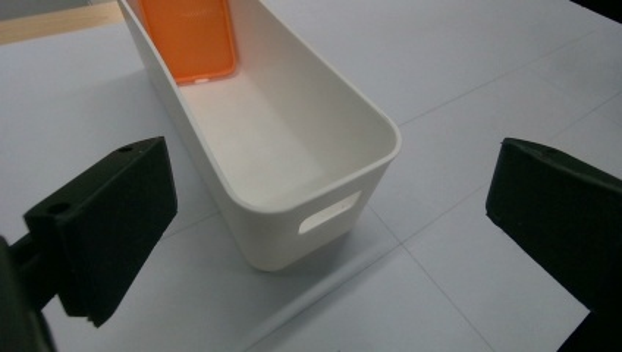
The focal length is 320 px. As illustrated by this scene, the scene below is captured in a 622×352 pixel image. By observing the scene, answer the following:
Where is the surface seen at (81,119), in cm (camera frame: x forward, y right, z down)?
(28.1, -20.4, -5.1)

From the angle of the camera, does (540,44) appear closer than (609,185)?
No

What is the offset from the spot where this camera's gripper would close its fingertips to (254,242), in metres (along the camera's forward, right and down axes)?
(0.062, -0.035, 0.040)

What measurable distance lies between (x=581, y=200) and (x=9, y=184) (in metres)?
0.330

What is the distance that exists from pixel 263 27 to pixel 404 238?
0.201 metres

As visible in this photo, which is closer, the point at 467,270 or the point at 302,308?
the point at 302,308

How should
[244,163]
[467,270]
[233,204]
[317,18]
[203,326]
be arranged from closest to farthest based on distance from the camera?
[233,204]
[203,326]
[467,270]
[244,163]
[317,18]

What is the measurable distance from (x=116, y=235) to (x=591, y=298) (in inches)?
3.85

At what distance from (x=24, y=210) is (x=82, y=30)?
0.798ft

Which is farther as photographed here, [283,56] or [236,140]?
[236,140]

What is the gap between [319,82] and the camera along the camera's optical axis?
0.218 m

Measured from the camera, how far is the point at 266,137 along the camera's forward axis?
285 mm

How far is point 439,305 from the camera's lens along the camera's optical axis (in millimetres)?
212

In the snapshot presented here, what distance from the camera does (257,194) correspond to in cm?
24.9

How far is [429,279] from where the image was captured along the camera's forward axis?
0.730ft

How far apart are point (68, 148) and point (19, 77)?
0.388ft

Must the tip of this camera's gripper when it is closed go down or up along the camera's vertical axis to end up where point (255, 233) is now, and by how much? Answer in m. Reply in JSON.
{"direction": "down", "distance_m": 0.033}

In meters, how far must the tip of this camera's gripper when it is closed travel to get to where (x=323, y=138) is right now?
0.138

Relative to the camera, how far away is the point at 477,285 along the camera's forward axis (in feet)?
0.731

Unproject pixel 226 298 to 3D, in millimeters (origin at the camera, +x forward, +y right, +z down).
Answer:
(203, -54, 78)

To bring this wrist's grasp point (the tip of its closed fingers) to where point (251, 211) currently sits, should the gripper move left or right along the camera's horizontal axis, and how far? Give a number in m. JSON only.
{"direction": "left", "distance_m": 0.030}

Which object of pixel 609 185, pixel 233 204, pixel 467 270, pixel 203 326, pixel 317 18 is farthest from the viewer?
pixel 317 18

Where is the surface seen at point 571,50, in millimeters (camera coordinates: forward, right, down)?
(430, 354, -171)

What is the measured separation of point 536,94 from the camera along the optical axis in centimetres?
36.4

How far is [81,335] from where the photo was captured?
183 millimetres

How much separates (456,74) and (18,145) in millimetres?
438

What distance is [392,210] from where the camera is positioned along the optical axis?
25.4cm
